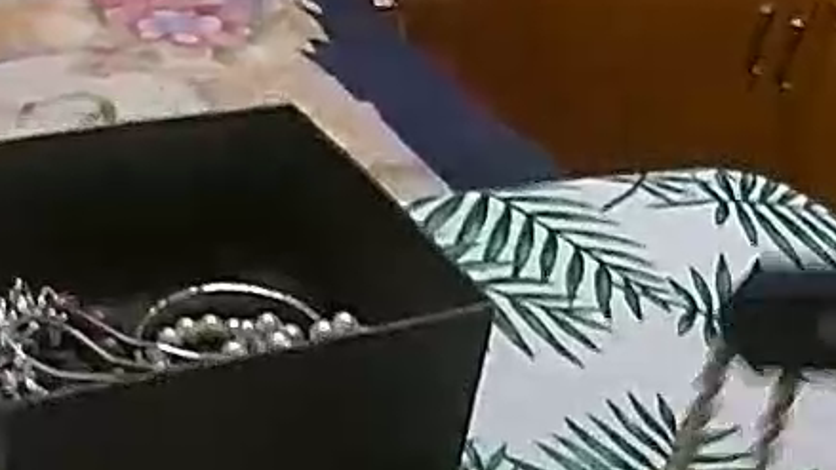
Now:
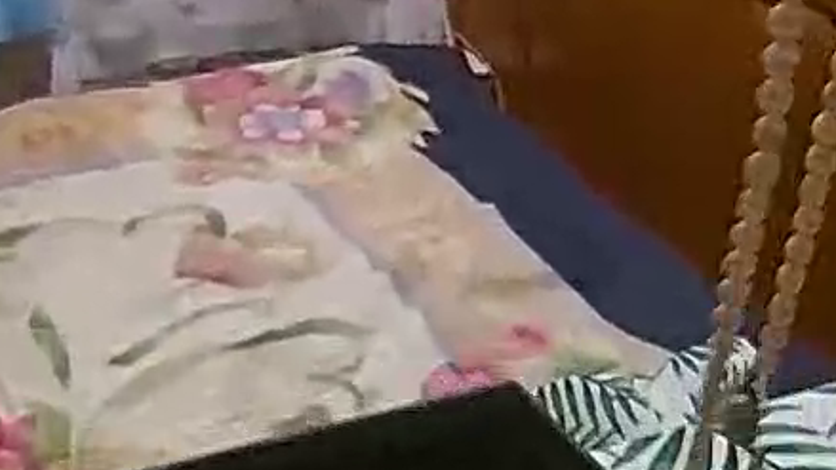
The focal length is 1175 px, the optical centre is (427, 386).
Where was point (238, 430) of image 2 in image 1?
hidden
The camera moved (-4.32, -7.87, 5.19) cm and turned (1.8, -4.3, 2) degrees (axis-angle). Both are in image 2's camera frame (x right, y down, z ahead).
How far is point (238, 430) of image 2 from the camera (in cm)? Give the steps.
In image 1: hidden, so can't triangulate
Depth ≈ 85.4 cm
